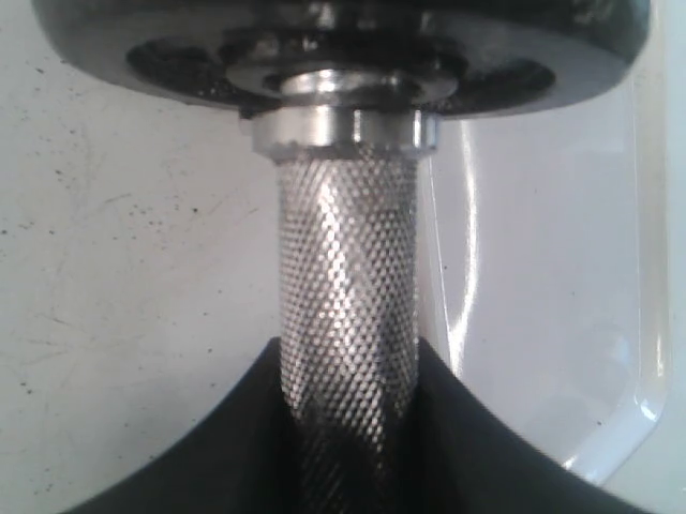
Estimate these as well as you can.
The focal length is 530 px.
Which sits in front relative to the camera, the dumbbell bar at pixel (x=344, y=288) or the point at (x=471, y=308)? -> The dumbbell bar at pixel (x=344, y=288).
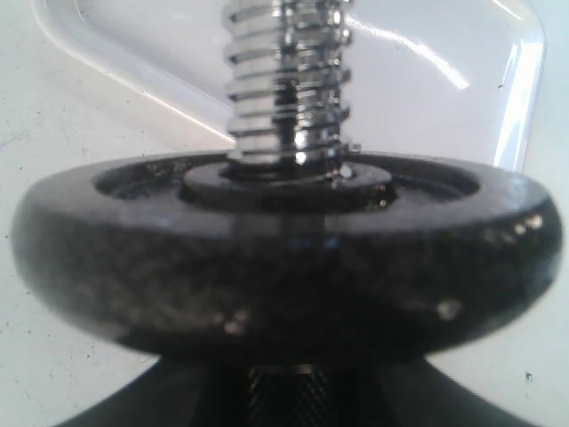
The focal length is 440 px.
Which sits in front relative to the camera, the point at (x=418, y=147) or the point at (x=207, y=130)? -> The point at (x=207, y=130).
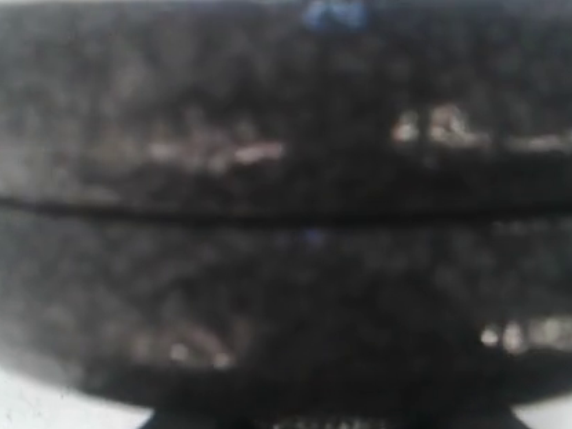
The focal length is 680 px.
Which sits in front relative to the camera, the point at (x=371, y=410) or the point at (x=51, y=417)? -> The point at (x=371, y=410).
